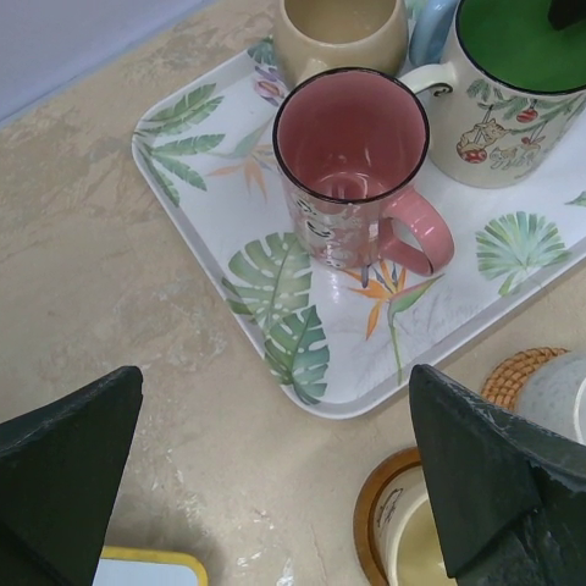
sideways move needed to align with the pink cup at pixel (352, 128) (centimeters)? Format: JSON Use signs: + is right. Answer: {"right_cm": 4.2}
The woven coaster at pixel (502, 390) is on the left or the right of the end effector? Format: JSON Answer: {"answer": "right"}
How far does the camera sit from the pink cup (centimeters)? Format: JSON Answer: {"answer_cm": 29.8}
Give the along-axis distance from the fingertip plane to the woven coaster at pixel (502, 390). (Unit: centimeters) Format: JSON Answer: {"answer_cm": 9.6}
